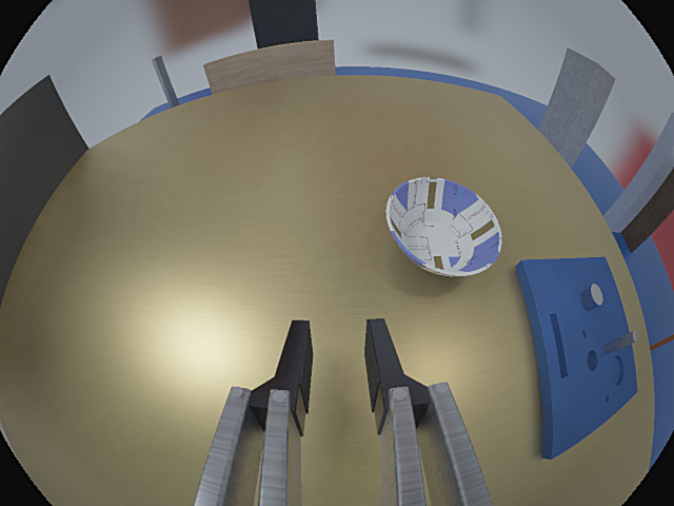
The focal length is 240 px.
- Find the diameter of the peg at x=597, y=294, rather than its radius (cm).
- 2.5 cm
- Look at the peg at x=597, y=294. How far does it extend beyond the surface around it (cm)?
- 1.8 cm
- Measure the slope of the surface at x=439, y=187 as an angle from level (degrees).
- 65°
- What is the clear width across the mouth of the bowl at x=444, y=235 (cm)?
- 10.3 cm
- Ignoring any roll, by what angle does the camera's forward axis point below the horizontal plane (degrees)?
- 58°
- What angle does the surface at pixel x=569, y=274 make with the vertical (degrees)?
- 90°
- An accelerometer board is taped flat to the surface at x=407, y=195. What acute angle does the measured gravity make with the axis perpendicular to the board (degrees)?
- 63°
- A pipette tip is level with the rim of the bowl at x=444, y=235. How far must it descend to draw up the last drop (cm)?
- 3.9 cm
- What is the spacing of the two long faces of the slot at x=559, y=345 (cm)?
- 1.1 cm
